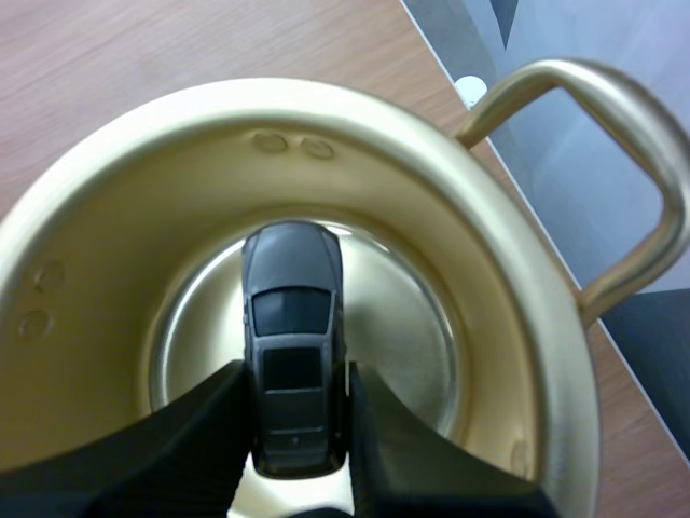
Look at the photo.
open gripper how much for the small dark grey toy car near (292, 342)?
~0.025 meters
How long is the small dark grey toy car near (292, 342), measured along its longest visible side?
~0.067 meters
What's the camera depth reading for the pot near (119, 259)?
~0.140 meters
